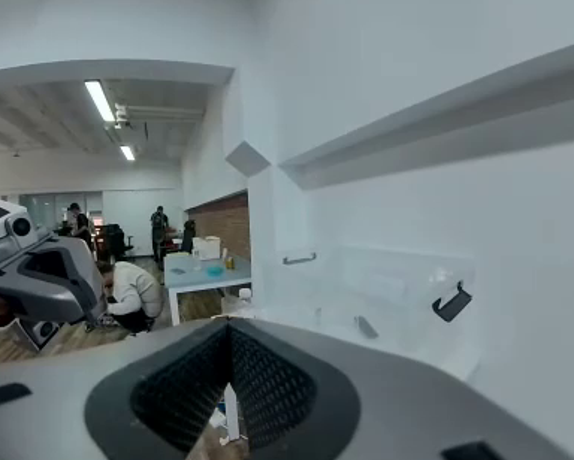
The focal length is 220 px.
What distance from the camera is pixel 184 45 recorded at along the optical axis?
0.98 m

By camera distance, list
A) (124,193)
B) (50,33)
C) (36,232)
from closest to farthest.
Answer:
(36,232) → (50,33) → (124,193)

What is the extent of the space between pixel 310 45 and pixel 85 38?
1256mm

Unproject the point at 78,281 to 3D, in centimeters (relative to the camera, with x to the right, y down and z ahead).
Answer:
(-15.2, 4.3, 12.1)

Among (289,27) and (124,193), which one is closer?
(289,27)

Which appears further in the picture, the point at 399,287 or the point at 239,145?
the point at 239,145

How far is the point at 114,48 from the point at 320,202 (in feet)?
4.77

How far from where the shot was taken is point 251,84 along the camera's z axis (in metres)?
1.14

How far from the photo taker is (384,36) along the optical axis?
55.8 cm

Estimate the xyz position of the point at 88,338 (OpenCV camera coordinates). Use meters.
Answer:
(-1.985, 1.222, 1.663)

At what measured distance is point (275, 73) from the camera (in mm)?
1096

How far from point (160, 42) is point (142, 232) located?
15.407 feet

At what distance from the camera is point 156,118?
2957 millimetres

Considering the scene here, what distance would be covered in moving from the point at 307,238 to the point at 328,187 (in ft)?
1.07

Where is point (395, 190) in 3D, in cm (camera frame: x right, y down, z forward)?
(39.9, -13.7, 81.7)

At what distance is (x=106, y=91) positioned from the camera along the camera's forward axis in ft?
6.66

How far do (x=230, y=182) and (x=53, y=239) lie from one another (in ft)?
6.80

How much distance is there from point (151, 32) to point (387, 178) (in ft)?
4.87

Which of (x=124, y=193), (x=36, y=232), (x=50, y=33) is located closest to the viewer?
(x=36, y=232)

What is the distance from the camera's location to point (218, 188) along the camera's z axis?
249.1cm

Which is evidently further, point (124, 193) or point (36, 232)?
point (124, 193)

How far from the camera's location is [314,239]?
125.8cm

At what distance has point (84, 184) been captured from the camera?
12.312ft
